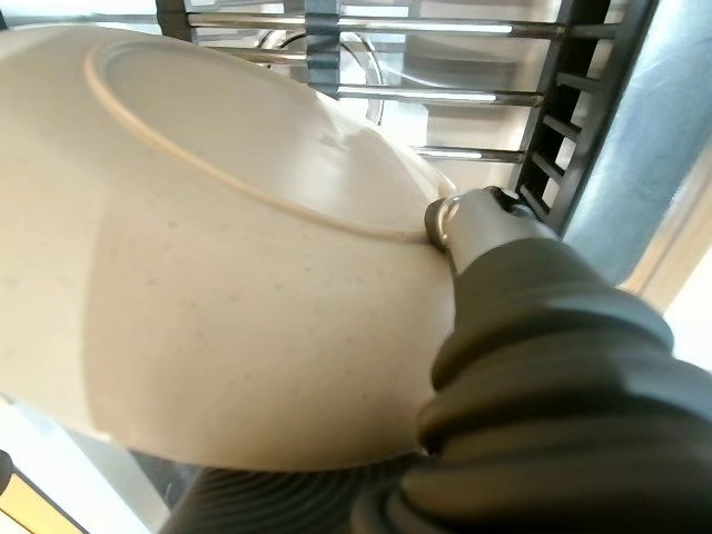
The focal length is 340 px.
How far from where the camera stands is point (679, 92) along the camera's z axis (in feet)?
0.43

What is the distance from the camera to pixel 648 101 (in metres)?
0.13

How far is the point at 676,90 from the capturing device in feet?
0.43

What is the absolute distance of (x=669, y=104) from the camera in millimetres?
133

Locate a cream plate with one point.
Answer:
(224, 257)
